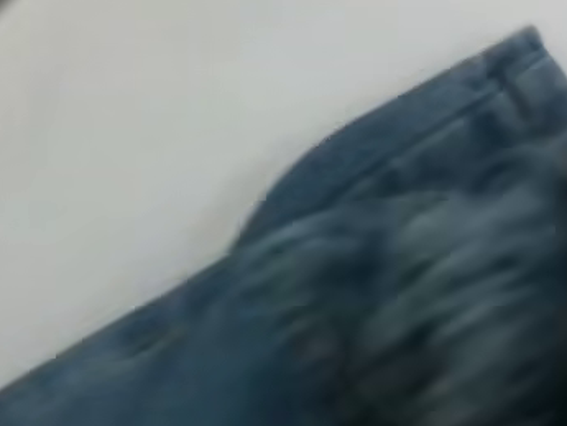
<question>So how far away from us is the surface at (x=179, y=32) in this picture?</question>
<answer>about 29.1 centimeters</answer>
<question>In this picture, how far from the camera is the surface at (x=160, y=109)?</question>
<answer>about 28.1 centimeters</answer>
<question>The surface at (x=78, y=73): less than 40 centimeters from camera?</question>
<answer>yes</answer>
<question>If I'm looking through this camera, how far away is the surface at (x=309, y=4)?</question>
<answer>about 29.0 centimeters</answer>
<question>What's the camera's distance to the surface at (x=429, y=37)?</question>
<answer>about 28.1 centimeters</answer>
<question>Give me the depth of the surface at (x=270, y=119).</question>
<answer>about 27.6 centimeters</answer>
